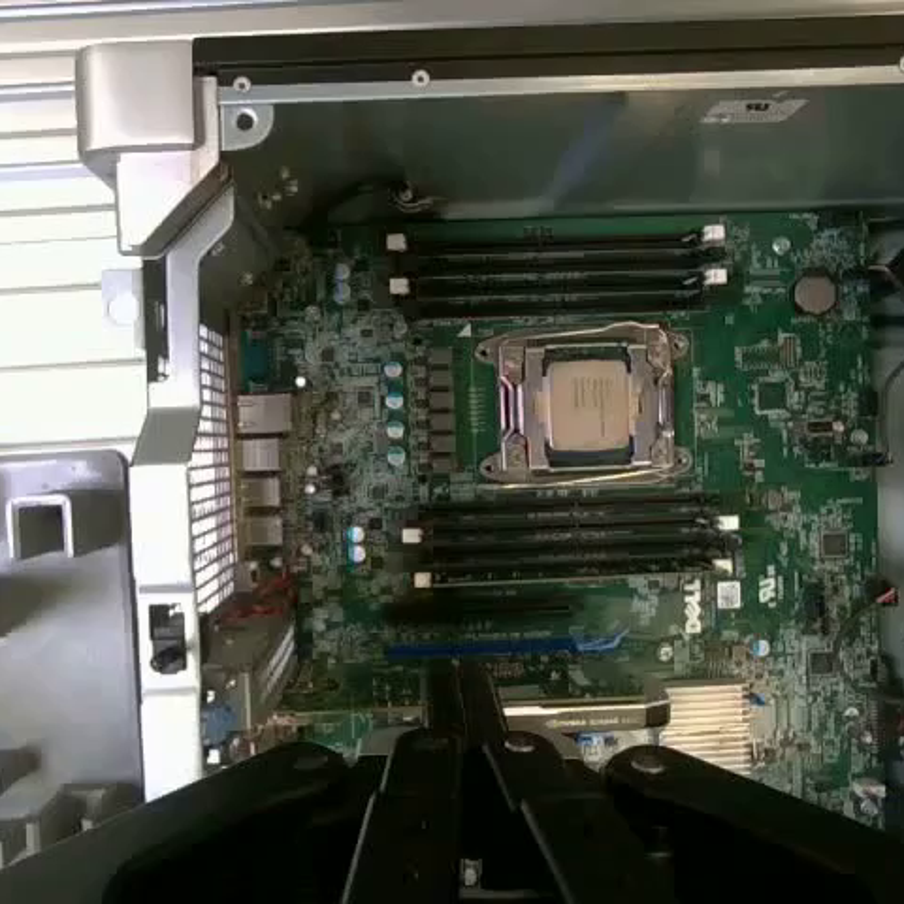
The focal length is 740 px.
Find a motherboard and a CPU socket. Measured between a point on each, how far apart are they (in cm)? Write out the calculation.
Motherboard: at (567, 452), depth ≈ 35.4 cm
CPU socket: at (584, 394), depth ≈ 35.1 cm
Offset across the image ≈ 2.9 cm
Depth offset = 35.4 - 35.1 = 0.3 cm
Distance = sqrt(offset across the image^2 + depth offset^2) = sqrt(2.9^2 + 0.3^2) = 2.9 cm
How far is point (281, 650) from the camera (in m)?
0.311
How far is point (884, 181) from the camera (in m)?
0.322
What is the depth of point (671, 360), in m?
0.353
